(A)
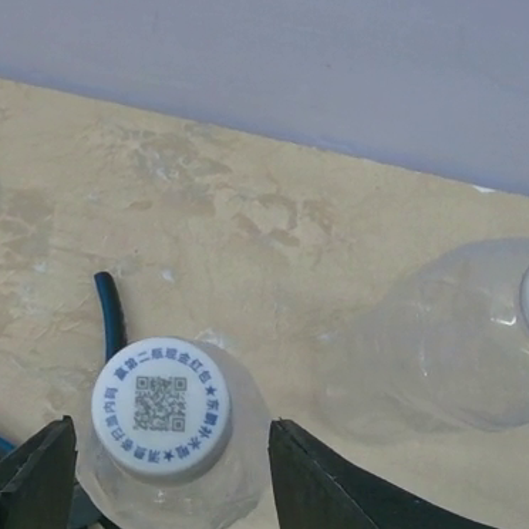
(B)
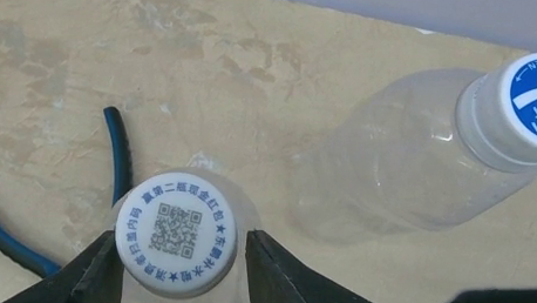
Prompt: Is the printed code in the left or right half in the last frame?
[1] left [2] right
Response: 1

